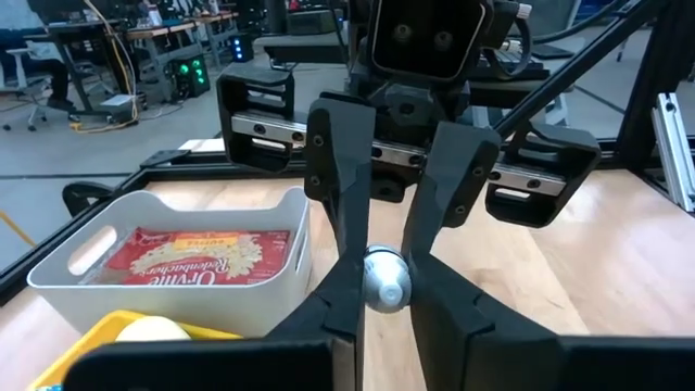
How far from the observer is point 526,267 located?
339 millimetres

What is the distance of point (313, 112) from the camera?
5.91 inches

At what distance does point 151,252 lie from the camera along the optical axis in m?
0.32

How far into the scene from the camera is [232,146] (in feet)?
0.61

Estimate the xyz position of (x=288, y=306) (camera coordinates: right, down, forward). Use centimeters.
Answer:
(-4.6, 7.9, 26.0)

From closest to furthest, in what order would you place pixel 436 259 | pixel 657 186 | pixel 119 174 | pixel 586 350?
1. pixel 586 350
2. pixel 436 259
3. pixel 657 186
4. pixel 119 174

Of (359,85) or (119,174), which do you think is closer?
(359,85)

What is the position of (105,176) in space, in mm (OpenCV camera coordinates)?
(-1810, -171, 2582)

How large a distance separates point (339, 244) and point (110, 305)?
0.21 metres

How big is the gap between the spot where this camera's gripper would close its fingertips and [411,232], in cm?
2.4

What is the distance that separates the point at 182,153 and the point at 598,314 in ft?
1.96

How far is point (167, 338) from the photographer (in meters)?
0.20

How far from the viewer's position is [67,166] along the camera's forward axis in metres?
2.79

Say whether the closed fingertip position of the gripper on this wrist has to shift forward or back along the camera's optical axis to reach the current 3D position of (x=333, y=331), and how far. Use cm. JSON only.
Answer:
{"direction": "back", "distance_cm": 4.9}

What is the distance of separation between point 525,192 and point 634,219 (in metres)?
0.32

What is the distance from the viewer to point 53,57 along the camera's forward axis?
357.5 centimetres

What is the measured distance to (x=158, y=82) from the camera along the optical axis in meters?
4.22

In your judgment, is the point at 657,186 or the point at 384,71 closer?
the point at 384,71

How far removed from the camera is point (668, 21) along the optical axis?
0.40m

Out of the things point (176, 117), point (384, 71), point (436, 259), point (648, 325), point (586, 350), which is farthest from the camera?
point (176, 117)

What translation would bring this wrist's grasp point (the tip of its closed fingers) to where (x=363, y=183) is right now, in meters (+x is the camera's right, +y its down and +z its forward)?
(-0.005, -0.026, 0.028)

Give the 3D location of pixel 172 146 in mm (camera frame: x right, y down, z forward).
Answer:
(-1530, -460, 3006)

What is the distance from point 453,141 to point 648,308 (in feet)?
0.90

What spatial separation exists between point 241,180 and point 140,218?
0.20 meters

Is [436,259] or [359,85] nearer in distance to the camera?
[436,259]

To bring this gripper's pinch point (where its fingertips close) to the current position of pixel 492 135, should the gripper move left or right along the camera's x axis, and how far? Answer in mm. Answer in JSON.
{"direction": "right", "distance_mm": 48}

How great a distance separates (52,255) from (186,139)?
3143mm
